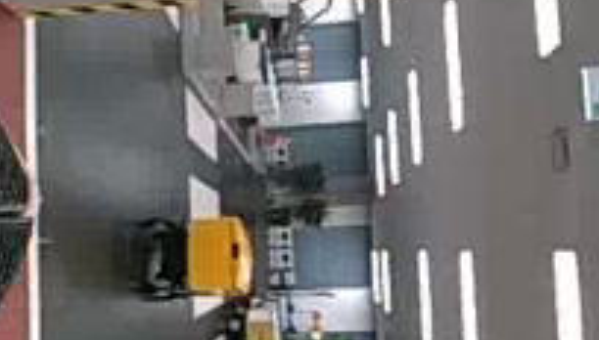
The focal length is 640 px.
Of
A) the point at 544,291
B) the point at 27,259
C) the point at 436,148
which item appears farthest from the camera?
the point at 436,148

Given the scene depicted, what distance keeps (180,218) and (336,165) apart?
8.61 meters

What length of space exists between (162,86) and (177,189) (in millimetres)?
967

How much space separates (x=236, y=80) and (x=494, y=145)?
4.07m

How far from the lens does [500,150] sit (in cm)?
498.6

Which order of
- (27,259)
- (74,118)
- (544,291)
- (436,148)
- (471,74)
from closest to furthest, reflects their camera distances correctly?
(27,259) → (74,118) → (544,291) → (471,74) → (436,148)

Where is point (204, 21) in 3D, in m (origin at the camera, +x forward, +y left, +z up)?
(7.064, 1.062, 1.626)

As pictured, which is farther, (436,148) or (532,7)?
(436,148)

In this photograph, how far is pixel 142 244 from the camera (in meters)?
4.57

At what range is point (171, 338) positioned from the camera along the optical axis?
5.26 m

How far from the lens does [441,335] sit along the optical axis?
7.33 meters

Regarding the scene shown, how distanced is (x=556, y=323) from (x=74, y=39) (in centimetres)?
327.9

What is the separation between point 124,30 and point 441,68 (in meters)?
3.76

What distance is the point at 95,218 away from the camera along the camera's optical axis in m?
3.64

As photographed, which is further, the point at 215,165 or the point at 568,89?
the point at 215,165

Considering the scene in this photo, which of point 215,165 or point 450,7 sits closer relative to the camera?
point 450,7

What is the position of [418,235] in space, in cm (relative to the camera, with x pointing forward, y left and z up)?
(888.0, -161.1, -91.6)

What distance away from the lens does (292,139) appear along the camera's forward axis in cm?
1430.3

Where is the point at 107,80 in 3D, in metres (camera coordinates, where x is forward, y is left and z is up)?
(4.019, 1.230, 0.571)

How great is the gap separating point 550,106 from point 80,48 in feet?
9.10

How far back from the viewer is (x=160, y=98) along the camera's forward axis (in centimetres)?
540.7

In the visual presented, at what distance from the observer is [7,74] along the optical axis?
264.8cm

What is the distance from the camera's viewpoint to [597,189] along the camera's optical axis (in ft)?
10.99
